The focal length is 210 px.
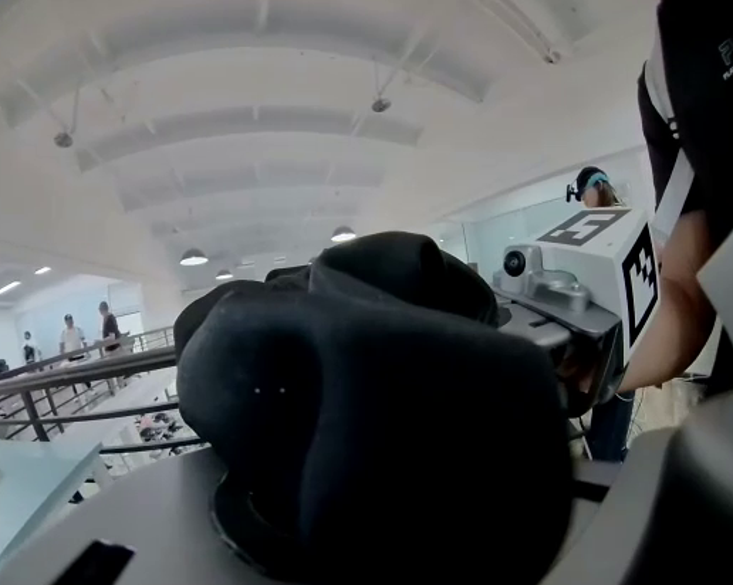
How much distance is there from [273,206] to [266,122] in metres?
2.17

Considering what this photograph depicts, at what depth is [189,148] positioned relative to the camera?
2.31 meters

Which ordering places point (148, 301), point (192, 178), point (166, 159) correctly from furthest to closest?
1. point (148, 301)
2. point (192, 178)
3. point (166, 159)

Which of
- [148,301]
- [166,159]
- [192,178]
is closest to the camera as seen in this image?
[166,159]

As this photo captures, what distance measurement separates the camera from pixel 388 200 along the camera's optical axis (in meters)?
5.08

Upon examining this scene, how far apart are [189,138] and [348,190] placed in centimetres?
336.1

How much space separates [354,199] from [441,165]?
7.765 feet

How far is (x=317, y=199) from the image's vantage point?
477.6 cm

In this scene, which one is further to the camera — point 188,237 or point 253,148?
point 188,237

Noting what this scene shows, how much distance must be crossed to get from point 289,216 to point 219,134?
2.74 m

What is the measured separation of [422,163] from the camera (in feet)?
12.43

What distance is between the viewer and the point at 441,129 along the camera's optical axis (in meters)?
3.05

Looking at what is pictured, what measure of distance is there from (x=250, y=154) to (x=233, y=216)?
1.80m

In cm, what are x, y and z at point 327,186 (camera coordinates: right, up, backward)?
(-81.7, 234.5, -445.2)

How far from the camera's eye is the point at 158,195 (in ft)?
9.06

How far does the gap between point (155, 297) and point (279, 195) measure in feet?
13.59

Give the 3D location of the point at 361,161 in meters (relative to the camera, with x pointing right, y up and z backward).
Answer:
(-0.054, 2.607, -3.945)

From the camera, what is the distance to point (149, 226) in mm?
3261

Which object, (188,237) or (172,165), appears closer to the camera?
(172,165)

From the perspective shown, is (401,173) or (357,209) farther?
(357,209)

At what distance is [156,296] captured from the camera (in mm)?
4071

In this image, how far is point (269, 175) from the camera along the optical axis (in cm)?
361.6

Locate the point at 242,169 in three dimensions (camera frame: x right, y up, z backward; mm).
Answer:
(-2164, 2268, -3232)
